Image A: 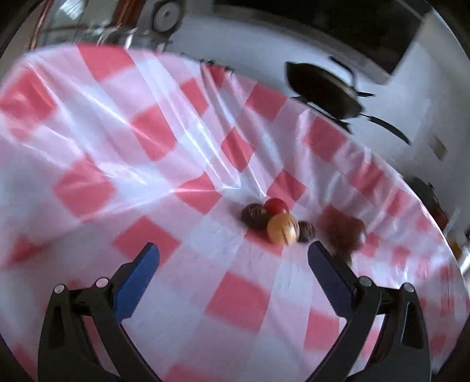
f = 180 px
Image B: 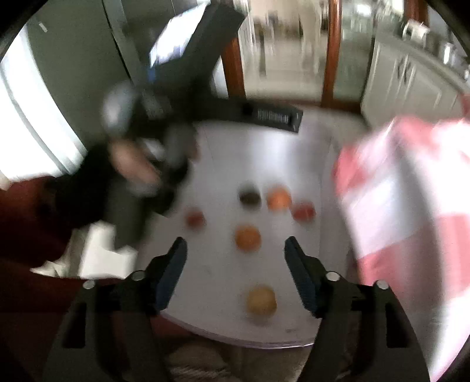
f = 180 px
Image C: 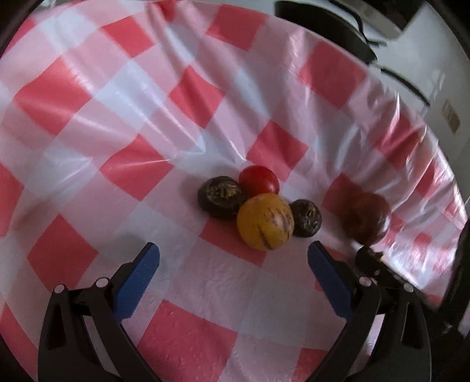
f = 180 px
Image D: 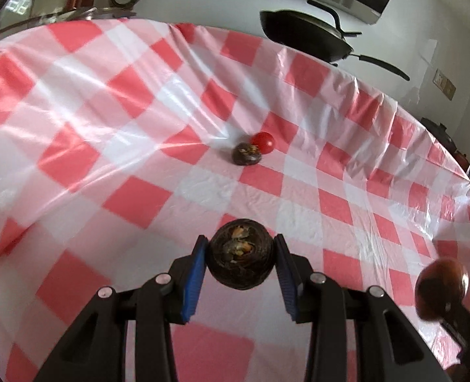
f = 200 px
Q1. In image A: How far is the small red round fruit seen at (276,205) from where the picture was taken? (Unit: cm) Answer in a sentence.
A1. It's roughly 25.8 centimetres from the lens.

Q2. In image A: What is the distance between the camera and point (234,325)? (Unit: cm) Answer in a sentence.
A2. The camera is 13.4 centimetres from point (234,325).

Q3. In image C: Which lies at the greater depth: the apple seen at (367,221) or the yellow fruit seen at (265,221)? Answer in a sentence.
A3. The apple is more distant.

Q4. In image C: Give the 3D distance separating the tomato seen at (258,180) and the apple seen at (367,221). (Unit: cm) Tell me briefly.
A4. Best guess: 13.5 centimetres.

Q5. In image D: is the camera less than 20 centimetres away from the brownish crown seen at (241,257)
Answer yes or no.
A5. yes

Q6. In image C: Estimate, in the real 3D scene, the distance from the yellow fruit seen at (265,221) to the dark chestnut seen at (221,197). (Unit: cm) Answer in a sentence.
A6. That's roughly 4.2 centimetres.

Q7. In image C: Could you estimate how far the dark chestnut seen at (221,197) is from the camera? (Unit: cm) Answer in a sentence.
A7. The dark chestnut seen at (221,197) sits about 14.5 centimetres away.

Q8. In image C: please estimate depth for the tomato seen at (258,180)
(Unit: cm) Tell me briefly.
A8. Estimated at 15.8 centimetres.

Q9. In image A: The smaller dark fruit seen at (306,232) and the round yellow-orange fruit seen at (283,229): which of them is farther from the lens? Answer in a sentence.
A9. The smaller dark fruit is the more distant one.

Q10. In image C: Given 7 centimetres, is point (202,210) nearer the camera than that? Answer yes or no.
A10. no

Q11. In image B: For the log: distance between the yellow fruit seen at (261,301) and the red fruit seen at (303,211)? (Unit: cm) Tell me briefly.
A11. About 17.4 centimetres apart.

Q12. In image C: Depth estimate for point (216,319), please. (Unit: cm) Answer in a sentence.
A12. Point (216,319) sits about 10.0 centimetres away.

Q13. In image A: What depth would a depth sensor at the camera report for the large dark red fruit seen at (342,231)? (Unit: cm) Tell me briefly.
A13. 26.4 centimetres, roughly.

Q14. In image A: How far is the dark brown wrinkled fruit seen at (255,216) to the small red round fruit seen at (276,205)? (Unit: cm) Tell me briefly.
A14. approx 4.0 centimetres

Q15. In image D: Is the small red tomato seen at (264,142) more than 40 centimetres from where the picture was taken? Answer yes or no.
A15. no

